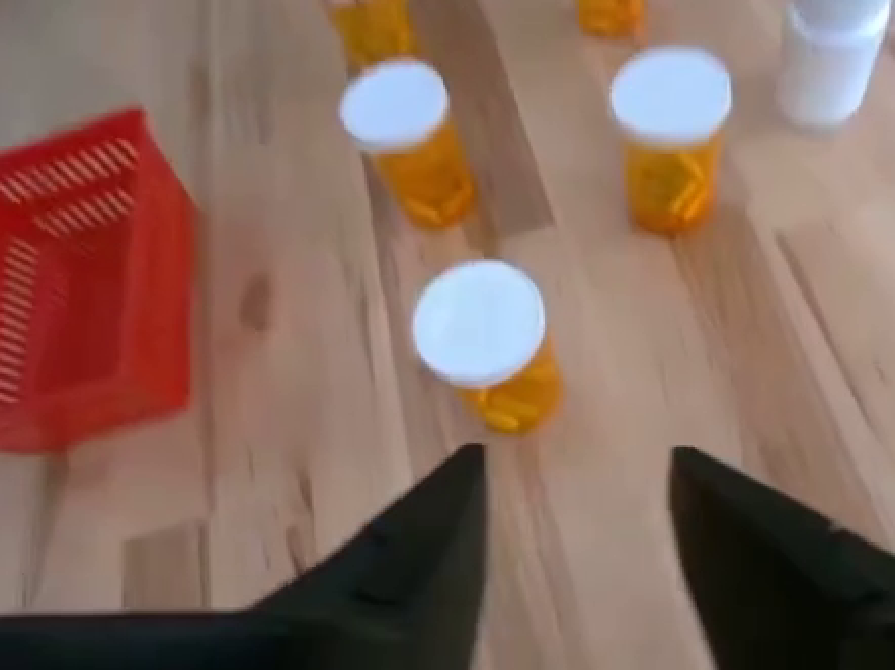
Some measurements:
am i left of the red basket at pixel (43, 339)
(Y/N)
N
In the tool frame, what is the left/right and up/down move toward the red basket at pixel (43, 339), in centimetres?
26 cm left; 5 cm down
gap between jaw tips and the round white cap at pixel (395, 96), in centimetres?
22 cm
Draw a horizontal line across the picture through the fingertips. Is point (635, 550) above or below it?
below
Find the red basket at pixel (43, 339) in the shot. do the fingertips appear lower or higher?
lower
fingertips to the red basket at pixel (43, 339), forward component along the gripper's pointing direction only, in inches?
9 in
